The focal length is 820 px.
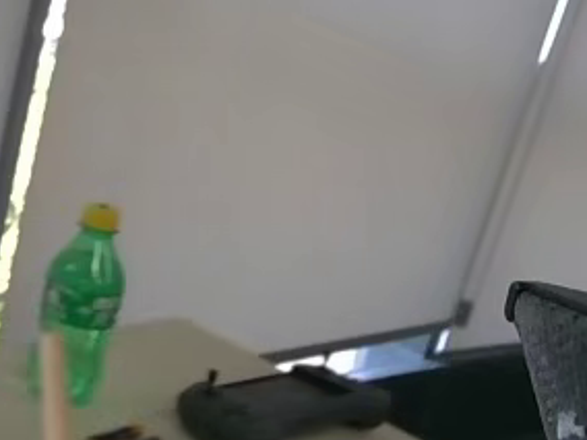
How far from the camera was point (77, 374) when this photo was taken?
24.14 inches

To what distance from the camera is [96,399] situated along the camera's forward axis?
65.0 centimetres

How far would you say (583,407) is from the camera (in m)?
0.093

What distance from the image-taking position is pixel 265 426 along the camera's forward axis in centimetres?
62.2

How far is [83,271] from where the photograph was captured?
0.603 meters

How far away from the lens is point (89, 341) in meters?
0.606

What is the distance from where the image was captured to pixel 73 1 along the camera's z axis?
2.985 feet

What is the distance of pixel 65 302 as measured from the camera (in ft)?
1.957
